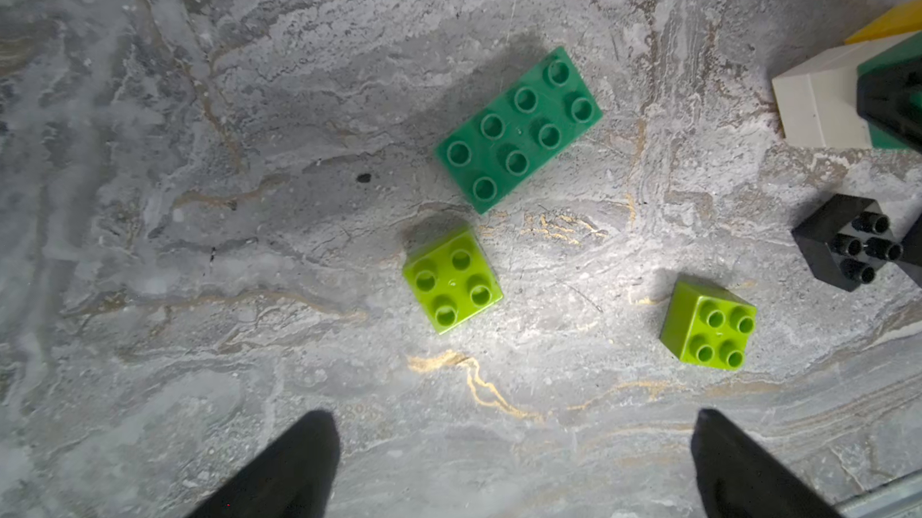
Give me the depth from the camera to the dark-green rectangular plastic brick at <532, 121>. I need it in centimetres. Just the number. 14.8
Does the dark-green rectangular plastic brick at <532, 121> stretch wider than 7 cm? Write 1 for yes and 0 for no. 0
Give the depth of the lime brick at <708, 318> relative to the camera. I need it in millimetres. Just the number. 176
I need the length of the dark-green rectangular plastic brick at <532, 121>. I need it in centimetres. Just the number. 6.0
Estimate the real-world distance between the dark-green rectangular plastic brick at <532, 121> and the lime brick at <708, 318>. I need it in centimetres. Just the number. 11.6
